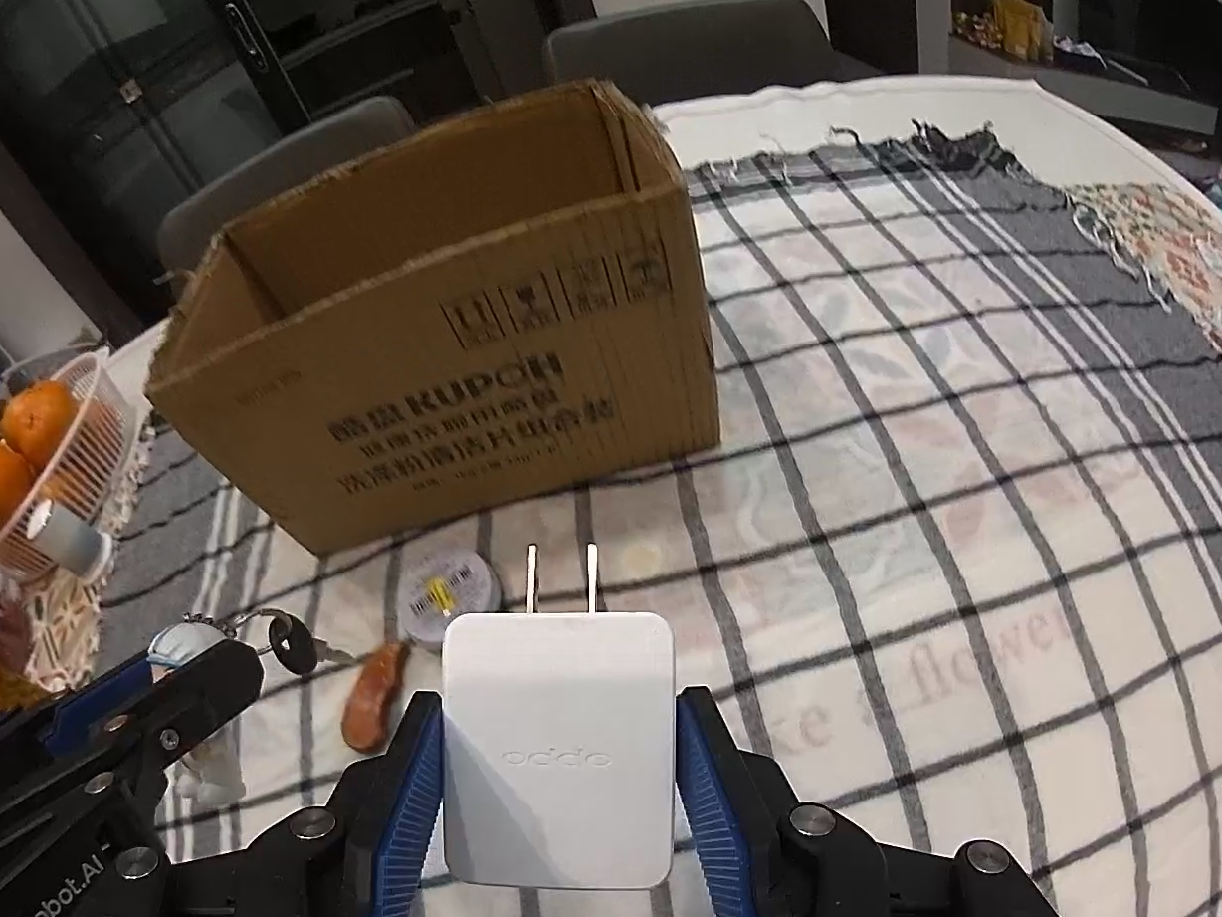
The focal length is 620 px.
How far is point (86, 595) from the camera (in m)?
0.401
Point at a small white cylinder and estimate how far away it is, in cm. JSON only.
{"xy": [59, 533], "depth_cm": 36.7}
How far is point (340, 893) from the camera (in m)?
0.068
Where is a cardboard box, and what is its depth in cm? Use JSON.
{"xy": [468, 318], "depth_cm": 21.0}
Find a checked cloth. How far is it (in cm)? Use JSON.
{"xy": [993, 560], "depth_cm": 22.8}
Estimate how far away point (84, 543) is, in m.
0.390
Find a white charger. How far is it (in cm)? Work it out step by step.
Location: (556, 704)
Endpoints: (444, 716), (674, 716)
Apparent size = 674 − 444 = 230 px
True size ≈ 4.3 cm
Depth = focal length × true size ÷ apparent size = 620 × 4.3 ÷ 230 = 11.6 cm
